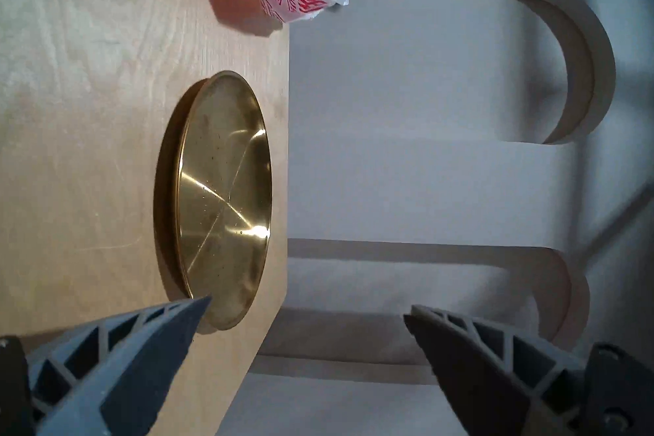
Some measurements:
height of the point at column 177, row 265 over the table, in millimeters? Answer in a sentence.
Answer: Measured up from the table, the point at column 177, row 265 is at 0 millimeters.
